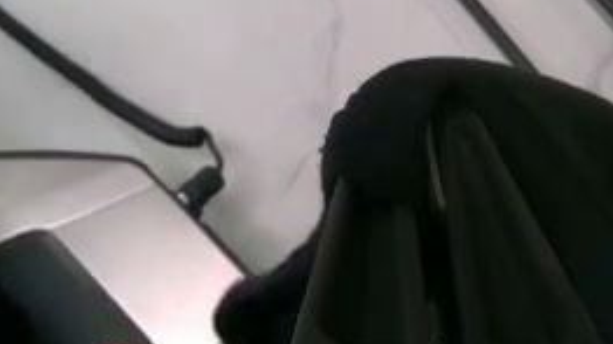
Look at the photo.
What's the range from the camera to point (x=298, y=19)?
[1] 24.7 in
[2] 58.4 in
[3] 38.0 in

3

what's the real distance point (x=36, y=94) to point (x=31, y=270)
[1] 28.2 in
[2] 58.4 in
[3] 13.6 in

3

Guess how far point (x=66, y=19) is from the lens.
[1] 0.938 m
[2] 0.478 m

1

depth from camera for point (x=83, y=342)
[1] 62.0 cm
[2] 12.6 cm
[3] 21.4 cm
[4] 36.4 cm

1

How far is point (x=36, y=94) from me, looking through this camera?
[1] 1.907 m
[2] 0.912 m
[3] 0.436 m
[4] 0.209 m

2

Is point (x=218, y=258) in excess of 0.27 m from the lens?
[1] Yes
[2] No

1

